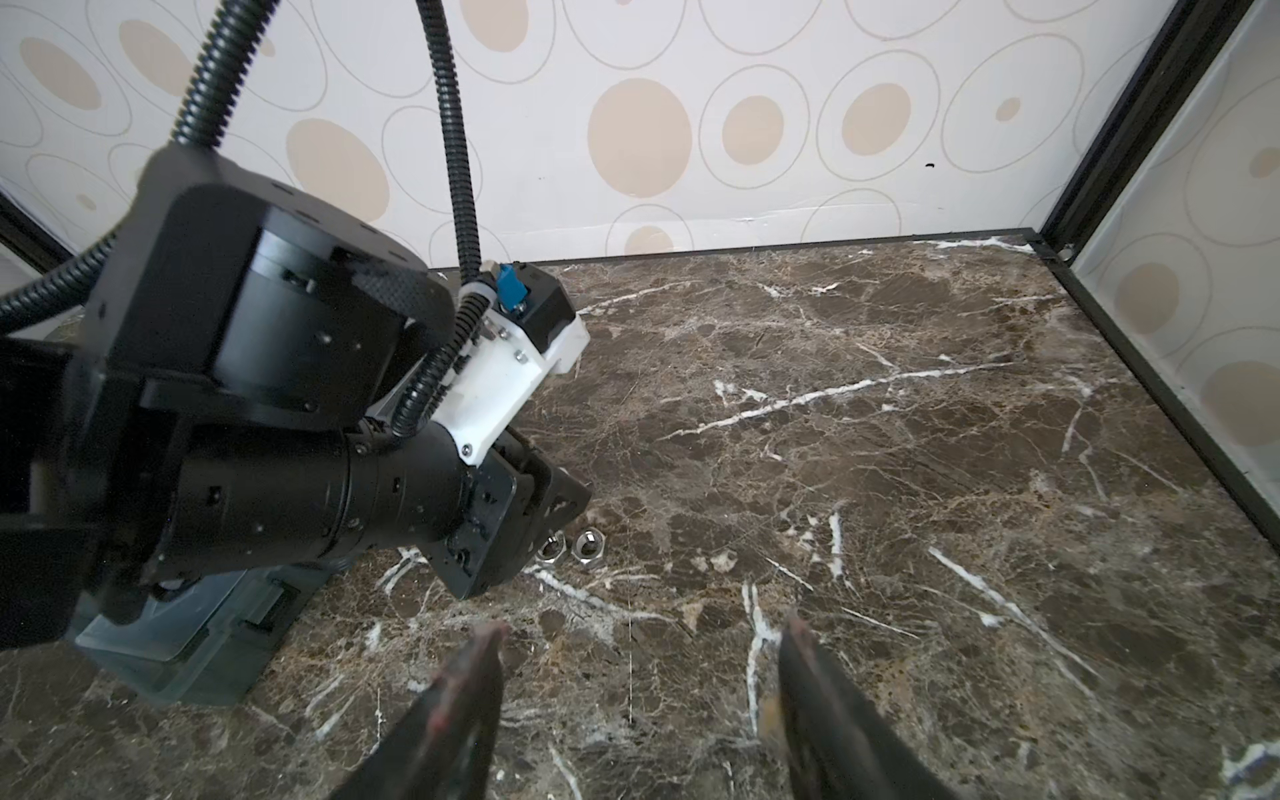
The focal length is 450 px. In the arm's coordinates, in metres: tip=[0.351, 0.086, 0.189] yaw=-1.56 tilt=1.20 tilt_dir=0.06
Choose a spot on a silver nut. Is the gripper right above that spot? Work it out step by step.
Silver nut: at (589, 545)
Where the gripper would land: (684, 757)
Error right in the picture ~ -0.058 m
Error up in the picture ~ 0.106 m
Picture right, in the arm's axes = (cos(yaw), sin(yaw)) = (cos(-1.56), sin(-1.56)) = (0.011, -1.000)
Picture up, in the arm's axes = (-sin(yaw), cos(yaw)) = (1.000, 0.011)
Move = error right * picture right + error up * picture up = -0.058 * (0.011, -1.000) + 0.106 * (1.000, 0.011) = (0.105, 0.059) m
Target = tip + move = (0.351, 0.086) + (0.105, 0.059) = (0.456, 0.145) m
Distance to move = sqrt(0.105**2 + 0.059**2) = 0.120 m
Lined up (within 0.02 m)? 0.120 >= 0.02, so no
